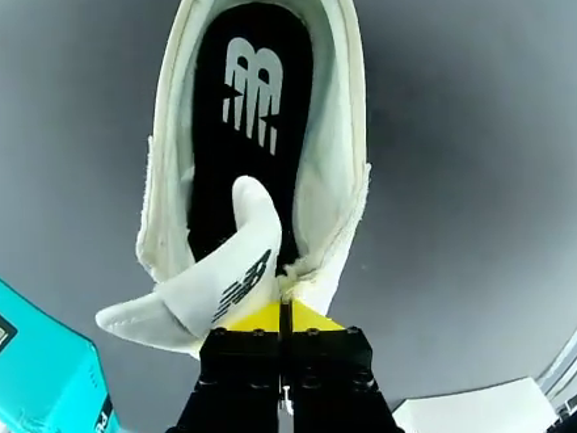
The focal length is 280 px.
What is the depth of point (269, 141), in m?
0.141
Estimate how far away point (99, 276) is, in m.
0.208
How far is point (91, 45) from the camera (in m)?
0.152
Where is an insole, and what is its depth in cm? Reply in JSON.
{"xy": [253, 74], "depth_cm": 12.7}
